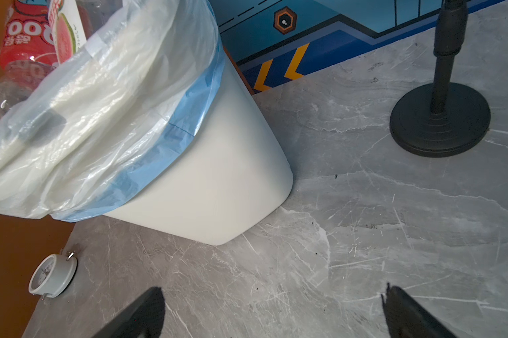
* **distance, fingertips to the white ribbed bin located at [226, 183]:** 182 mm
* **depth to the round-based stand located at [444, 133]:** 291 mm
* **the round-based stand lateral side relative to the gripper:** right
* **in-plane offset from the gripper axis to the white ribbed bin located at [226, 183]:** left 52 mm and down 45 mm
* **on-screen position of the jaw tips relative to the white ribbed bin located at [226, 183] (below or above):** below
